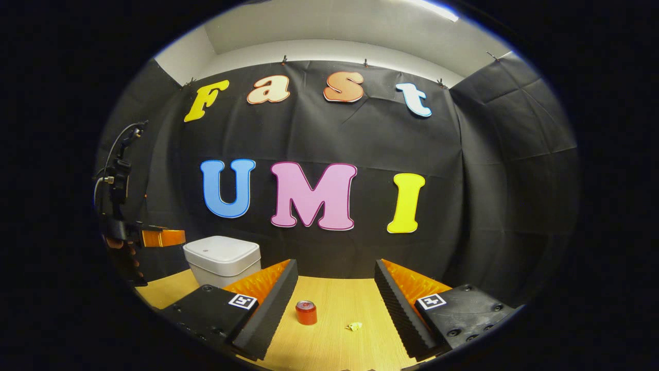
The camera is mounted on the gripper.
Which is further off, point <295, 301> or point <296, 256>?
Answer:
point <296, 256>
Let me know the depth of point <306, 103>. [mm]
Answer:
666
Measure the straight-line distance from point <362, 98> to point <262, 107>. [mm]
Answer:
489
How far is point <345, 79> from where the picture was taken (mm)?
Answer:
681
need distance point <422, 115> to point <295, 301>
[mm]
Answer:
1162
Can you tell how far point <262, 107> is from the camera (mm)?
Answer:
659
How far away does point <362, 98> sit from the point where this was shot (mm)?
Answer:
684
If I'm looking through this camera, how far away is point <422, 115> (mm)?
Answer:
695
